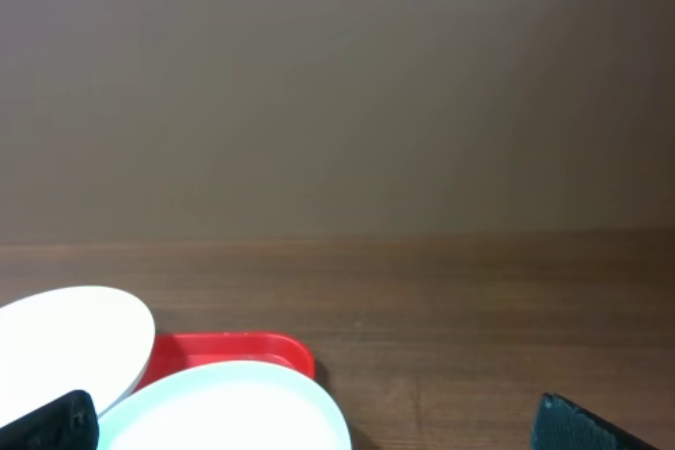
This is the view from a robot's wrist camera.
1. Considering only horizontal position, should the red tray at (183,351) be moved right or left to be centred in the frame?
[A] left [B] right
B
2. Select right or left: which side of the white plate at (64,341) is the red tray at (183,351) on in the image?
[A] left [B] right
B
